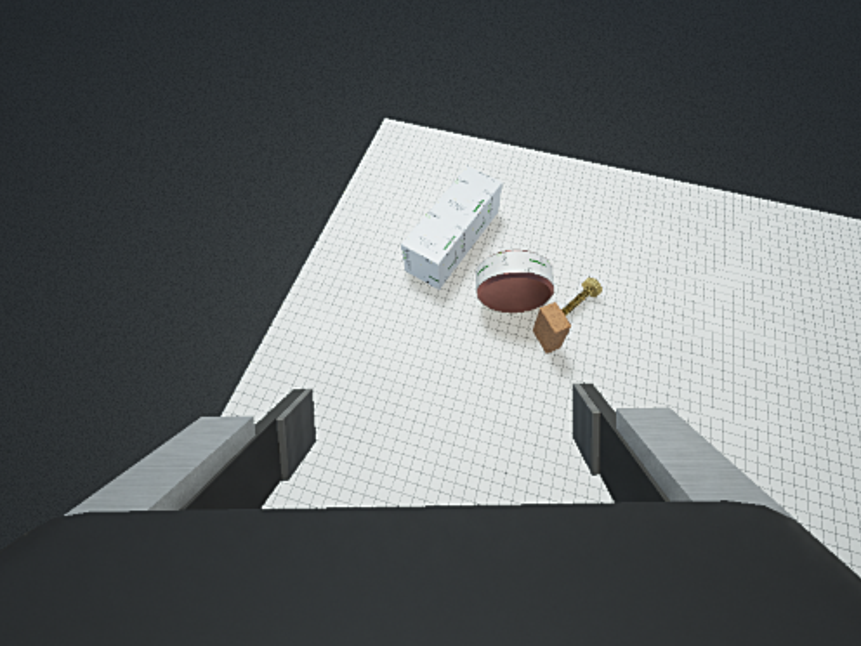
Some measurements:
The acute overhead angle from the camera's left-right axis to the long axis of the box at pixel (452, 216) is 56°.
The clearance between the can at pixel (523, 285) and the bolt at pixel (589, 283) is 1.7 cm.
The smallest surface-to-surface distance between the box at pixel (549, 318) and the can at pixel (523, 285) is 1.3 cm.
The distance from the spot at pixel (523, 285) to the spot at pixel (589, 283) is 10.0 cm.
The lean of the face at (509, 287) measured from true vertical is 1°.
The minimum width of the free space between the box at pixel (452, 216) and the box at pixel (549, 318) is 11.8 cm.
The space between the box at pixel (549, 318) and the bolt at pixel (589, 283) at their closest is 1.1 cm.
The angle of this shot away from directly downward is 27°.
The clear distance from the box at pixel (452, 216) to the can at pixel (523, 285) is 3.6 cm.
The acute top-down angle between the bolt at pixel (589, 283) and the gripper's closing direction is 42°.
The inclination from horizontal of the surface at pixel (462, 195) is 0°.
